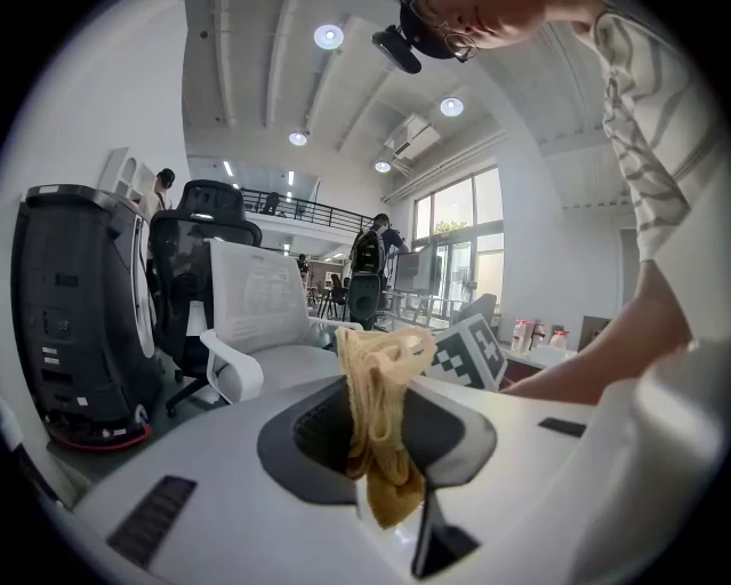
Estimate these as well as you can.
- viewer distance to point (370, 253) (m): 1.7
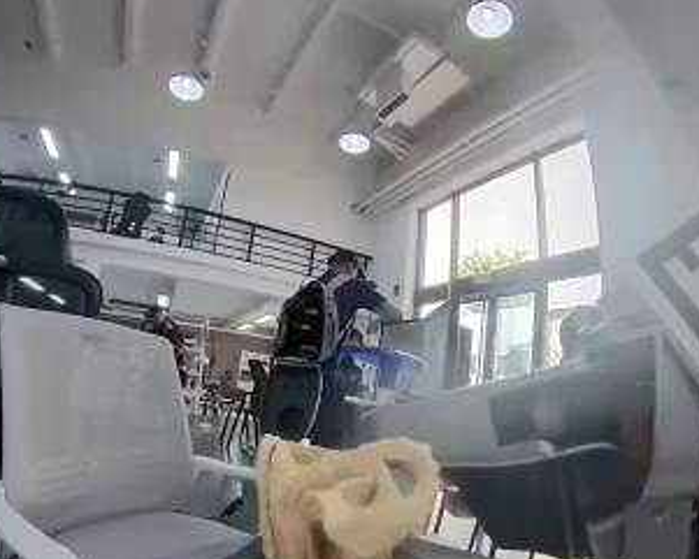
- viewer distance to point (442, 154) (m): 5.5
